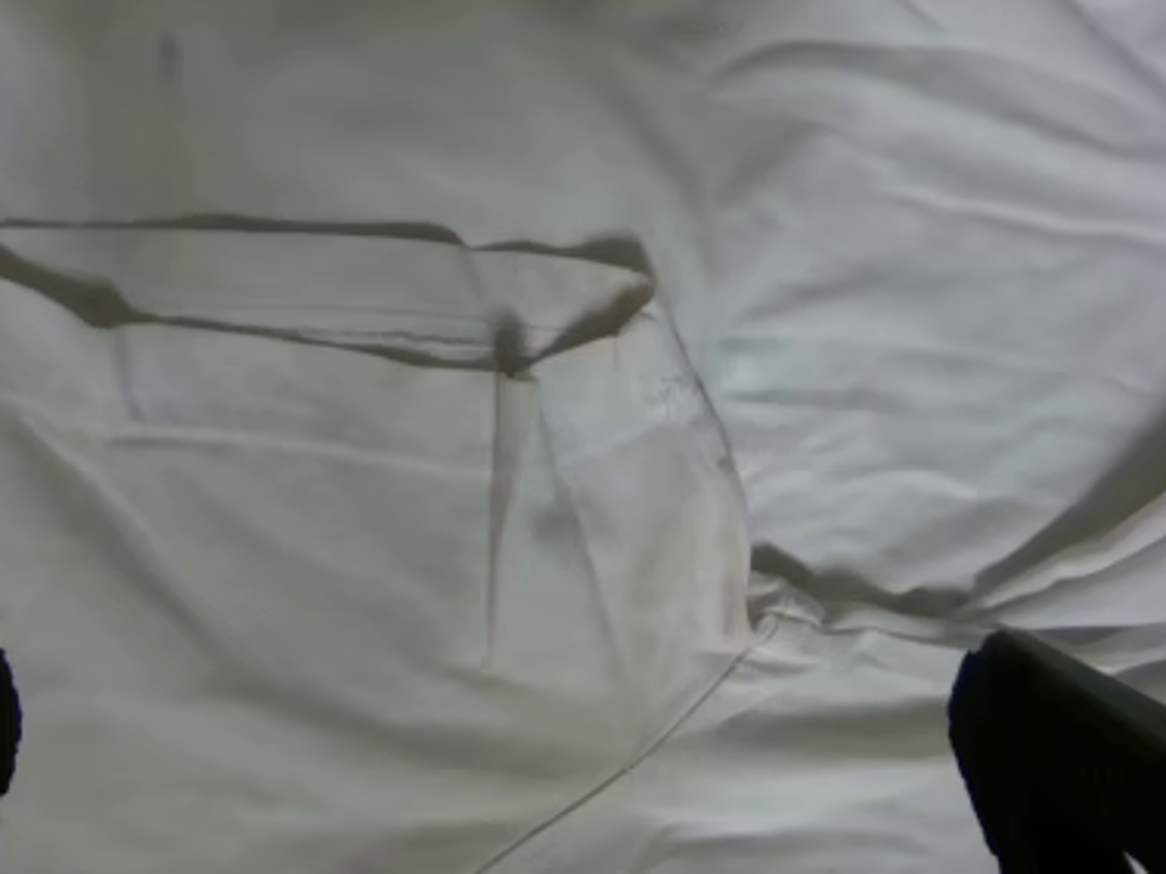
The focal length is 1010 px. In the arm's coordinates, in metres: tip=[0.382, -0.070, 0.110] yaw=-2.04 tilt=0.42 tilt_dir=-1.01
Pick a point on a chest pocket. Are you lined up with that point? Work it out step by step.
Chest pocket: pixel (572, 460)
Spot straight below the gripper: (351, 440)
Error right in the image ≈ 0.047 m
Error up in the image ≈ -0.006 m
Image right, in the arm's axes = (cos(yaw), sin(yaw)) = (cos(-2.04), sin(-2.04)) = (-0.452, -0.892)
Image up, in the arm's axes = (-sin(yaw), cos(yaw)) = (0.892, -0.452)
Move = error right × image right + error up × image up = 0.047 × (-0.452, -0.892) + (-0.006) × (0.892, -0.452) = (-0.027, -0.039) m
Goal = tip + move = (0.382, -0.070) + (-0.027, -0.039) = (0.355, -0.109) m
Length of the move = √((-0.027)² + (-0.039)²) = 0.047 m
Lined up (within 0.02 m)? 0.047 ≥ 0.02, so no
